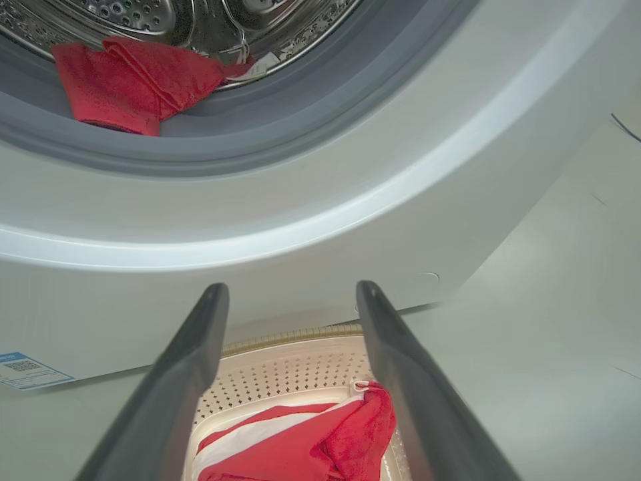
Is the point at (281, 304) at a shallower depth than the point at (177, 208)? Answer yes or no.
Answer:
no
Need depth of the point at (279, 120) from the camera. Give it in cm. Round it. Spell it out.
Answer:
nineteen centimetres
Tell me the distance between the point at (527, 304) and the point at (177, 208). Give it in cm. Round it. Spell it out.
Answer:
fifty-two centimetres
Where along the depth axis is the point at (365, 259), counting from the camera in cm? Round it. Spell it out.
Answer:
thirty-two centimetres
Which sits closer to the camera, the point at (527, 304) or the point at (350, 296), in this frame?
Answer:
the point at (350, 296)
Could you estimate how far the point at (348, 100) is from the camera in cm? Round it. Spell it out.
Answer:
nineteen centimetres
